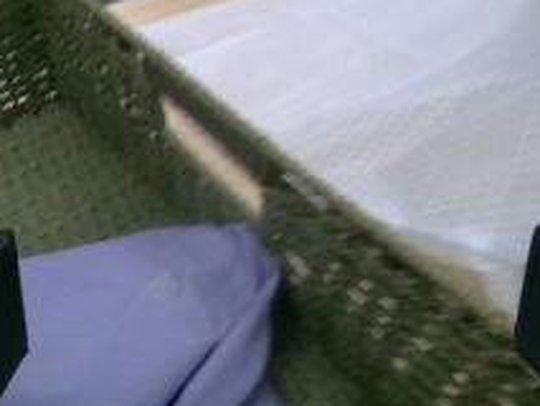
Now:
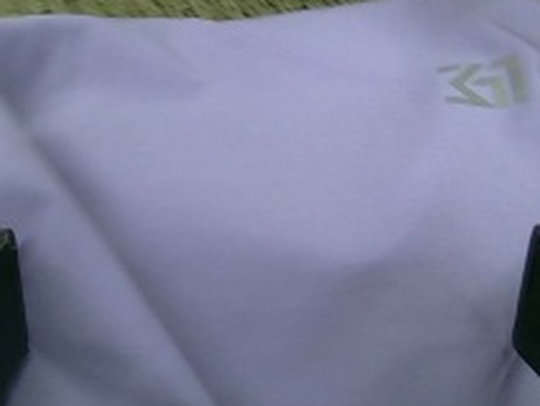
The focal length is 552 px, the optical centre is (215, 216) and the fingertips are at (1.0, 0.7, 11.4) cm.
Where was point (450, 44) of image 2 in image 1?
[156, 263]
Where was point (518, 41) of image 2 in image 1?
[187, 260]
